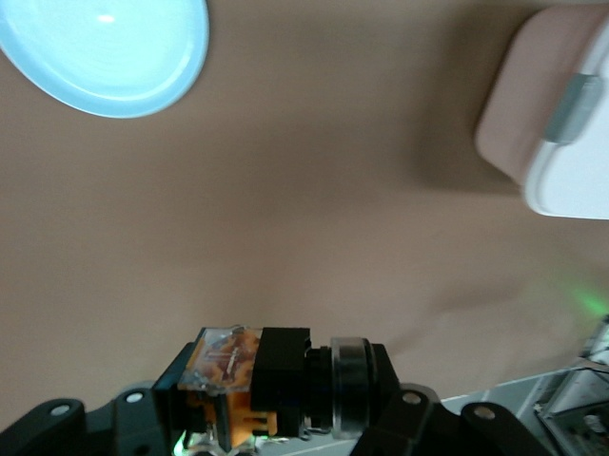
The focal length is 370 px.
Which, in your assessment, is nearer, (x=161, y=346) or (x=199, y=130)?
(x=199, y=130)

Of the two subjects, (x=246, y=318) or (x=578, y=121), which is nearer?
(x=578, y=121)

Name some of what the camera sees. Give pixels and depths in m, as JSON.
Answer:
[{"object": "orange switch", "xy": [249, 381], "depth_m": 0.119}]

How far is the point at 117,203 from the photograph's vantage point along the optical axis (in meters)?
0.448

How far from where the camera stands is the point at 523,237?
0.668 m

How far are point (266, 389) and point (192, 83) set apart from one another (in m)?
0.366

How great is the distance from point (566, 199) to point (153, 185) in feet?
1.587

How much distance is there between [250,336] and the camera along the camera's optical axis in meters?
0.140

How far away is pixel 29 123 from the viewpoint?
1.248ft

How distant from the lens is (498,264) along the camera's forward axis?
0.690m

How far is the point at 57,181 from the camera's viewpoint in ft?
1.368

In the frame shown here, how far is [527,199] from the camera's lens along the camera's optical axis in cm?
42.1

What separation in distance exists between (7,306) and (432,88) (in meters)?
0.624

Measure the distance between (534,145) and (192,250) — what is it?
1.438ft

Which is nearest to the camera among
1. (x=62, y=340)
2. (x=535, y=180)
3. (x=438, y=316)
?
(x=535, y=180)

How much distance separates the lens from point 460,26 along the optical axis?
1.433ft

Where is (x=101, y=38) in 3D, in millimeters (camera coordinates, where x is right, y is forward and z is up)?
(-199, 352, 187)

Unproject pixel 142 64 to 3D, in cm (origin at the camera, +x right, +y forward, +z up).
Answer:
(-16.8, 37.3, 17.2)
